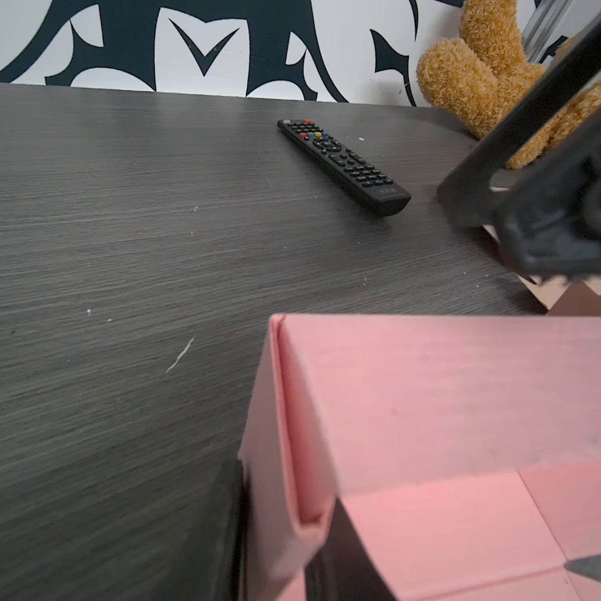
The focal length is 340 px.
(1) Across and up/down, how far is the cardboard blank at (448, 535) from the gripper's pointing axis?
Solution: 0.081 meters right, 0.072 meters down.
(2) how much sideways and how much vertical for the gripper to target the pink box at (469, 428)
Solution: 0.039 meters right, 0.036 meters up.
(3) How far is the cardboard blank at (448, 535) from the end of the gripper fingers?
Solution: About 0.111 meters.
